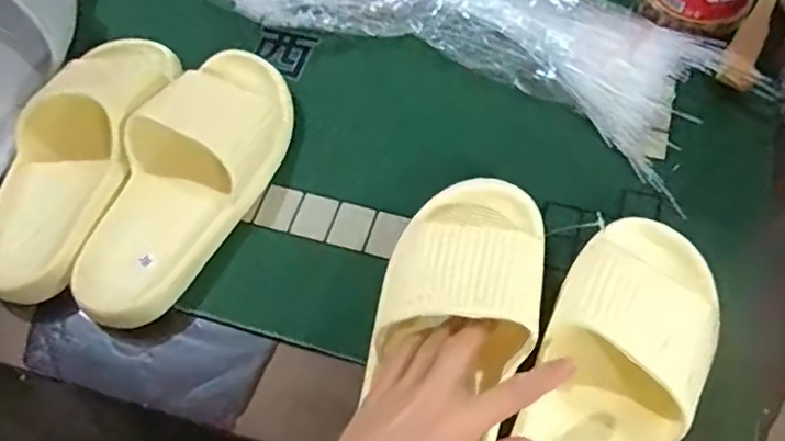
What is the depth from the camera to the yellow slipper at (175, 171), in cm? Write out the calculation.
Edges: (270, 63), (77, 304)
Physical size across the view ≈ 23.7 cm
Apparent size = √((270 - 77)² + (304 - 63)²) = 309 px
Focal length ≈ 620 px
Depth = focal length · physical size / apparent size = 620 · 23.7 / 309 = 47.6 cm
